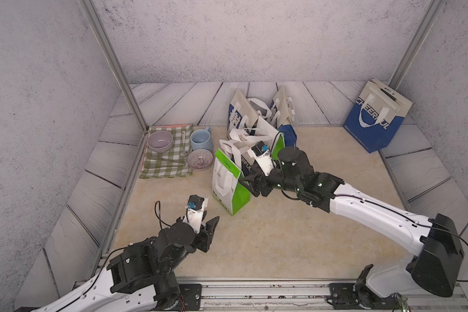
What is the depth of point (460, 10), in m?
0.752
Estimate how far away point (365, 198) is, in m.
0.511
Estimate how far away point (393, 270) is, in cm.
54.7
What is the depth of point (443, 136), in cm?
82.1
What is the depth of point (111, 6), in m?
0.839
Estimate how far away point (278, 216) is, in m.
0.928
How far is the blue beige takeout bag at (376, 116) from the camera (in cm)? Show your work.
Endpoints: (359, 145), (392, 87)
Physical size ≈ 29.0 cm
Size in the image = √((392 - 359)² + (145 - 87)²) = 67 px
Focal length ≈ 240 px
Depth = focal length × physical size / size in the image = 240 × 29.0 / 67 = 103.9 cm
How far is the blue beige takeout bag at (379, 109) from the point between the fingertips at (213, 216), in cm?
79.6
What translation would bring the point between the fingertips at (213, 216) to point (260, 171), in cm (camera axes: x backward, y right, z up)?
4.8, 13.6, 13.8
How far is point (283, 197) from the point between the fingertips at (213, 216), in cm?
21.3
